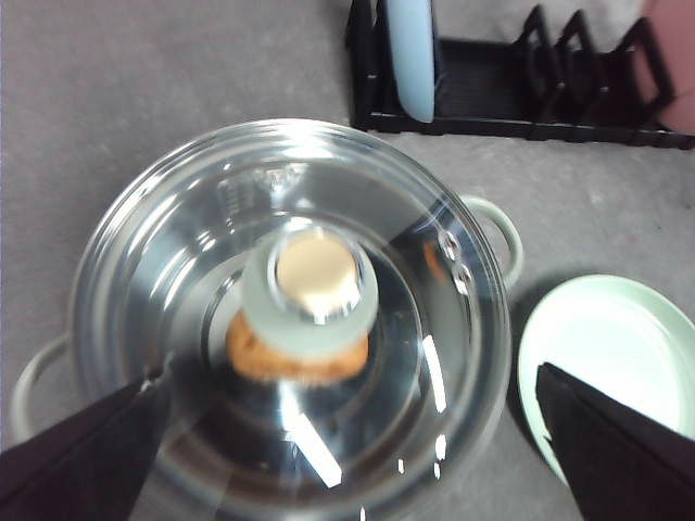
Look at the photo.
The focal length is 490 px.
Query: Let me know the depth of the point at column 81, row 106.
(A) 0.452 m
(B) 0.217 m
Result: A
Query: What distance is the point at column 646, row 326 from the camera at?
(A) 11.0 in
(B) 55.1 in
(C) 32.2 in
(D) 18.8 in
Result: D
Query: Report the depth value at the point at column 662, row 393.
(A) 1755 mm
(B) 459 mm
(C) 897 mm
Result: B
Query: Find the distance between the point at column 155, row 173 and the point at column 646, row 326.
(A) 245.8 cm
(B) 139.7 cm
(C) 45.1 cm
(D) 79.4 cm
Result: C
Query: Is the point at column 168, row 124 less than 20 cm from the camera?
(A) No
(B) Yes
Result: A
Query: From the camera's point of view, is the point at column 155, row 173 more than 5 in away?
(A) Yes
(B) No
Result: A
